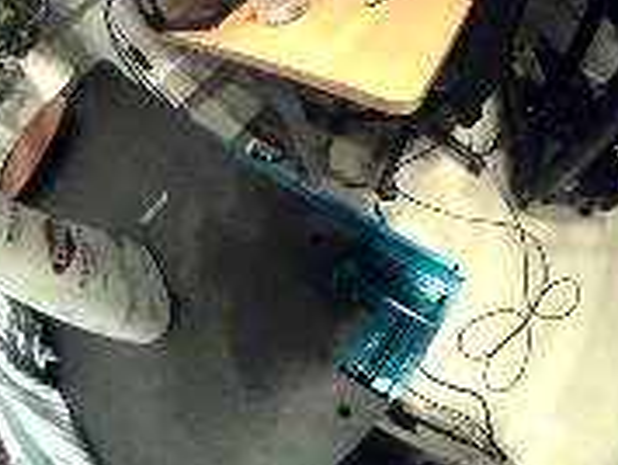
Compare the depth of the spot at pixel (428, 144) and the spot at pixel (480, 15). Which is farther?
spot at pixel (428, 144)

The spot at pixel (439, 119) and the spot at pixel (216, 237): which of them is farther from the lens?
spot at pixel (439, 119)

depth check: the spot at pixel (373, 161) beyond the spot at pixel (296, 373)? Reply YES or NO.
YES

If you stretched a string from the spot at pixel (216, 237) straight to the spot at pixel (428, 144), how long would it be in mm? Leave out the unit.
1070

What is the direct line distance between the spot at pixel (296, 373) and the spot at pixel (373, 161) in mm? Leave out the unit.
1004

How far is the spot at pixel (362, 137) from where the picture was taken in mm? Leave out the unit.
1108

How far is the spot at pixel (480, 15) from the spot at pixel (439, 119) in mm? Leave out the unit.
723

